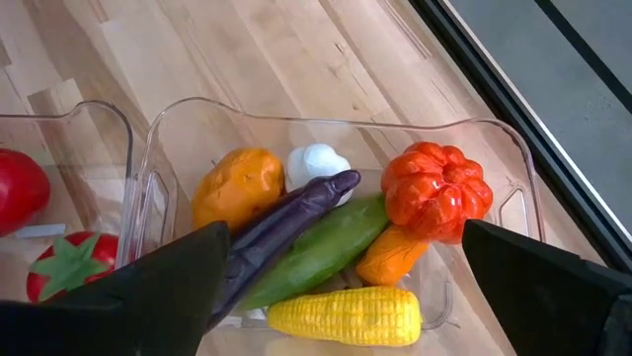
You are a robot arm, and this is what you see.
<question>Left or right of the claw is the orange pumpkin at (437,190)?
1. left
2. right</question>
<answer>2</answer>
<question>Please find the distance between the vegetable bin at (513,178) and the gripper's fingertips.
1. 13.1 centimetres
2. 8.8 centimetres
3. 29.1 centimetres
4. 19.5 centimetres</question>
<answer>3</answer>
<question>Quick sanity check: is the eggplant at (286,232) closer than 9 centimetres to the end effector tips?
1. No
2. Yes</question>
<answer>1</answer>
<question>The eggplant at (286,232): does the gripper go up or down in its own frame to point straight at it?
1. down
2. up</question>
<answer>1</answer>
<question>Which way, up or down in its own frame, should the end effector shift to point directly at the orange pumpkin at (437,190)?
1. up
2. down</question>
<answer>2</answer>
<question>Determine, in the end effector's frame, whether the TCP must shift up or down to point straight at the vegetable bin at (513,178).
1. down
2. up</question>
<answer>1</answer>
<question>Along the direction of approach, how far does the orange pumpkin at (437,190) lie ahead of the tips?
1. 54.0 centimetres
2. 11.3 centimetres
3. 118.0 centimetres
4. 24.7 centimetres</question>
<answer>2</answer>
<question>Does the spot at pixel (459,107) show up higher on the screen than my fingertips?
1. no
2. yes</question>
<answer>2</answer>
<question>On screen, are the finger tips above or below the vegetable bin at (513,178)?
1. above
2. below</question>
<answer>2</answer>
